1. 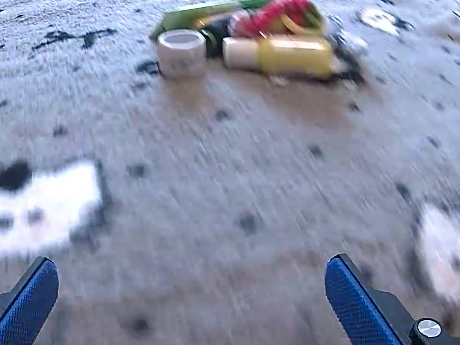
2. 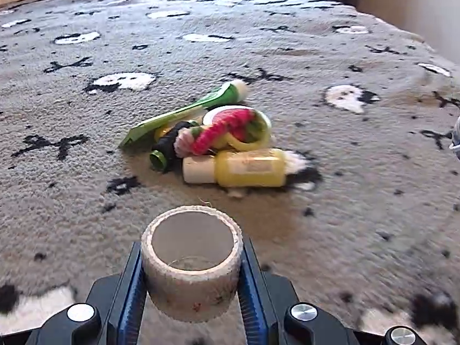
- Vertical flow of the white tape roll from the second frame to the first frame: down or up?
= up
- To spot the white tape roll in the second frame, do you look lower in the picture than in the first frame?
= yes
